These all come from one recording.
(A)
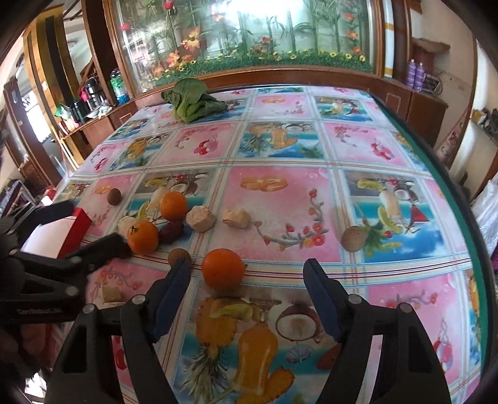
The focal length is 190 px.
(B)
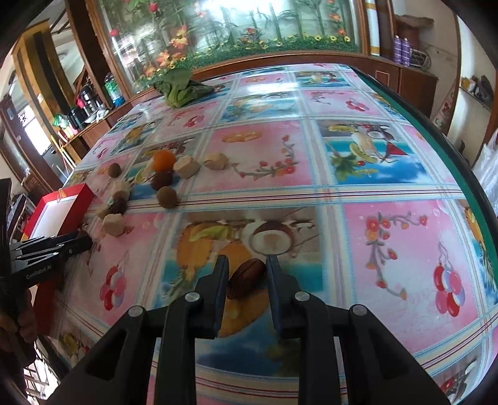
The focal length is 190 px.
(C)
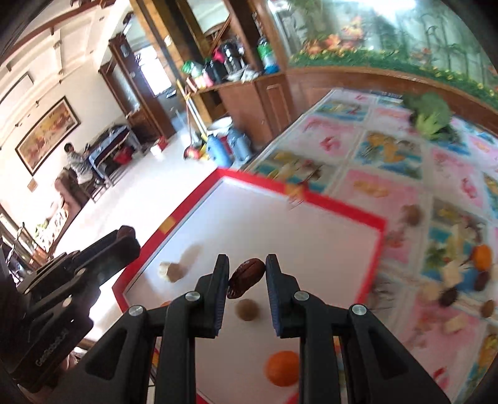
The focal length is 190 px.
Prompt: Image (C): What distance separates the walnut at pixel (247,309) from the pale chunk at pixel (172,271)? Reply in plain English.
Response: A straight line from the walnut at pixel (247,309) to the pale chunk at pixel (172,271) would be 4.3 inches long.

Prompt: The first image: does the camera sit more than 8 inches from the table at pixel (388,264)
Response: no

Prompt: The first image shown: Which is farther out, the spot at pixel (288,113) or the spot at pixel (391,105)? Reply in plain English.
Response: Between the spot at pixel (288,113) and the spot at pixel (391,105), the one lying at greater depth is the spot at pixel (391,105).

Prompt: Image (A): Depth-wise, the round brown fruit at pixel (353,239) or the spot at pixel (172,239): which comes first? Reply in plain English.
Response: Of the round brown fruit at pixel (353,239) and the spot at pixel (172,239), the lower depth value goes to the round brown fruit at pixel (353,239).

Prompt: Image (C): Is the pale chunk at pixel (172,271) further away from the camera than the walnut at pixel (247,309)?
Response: yes

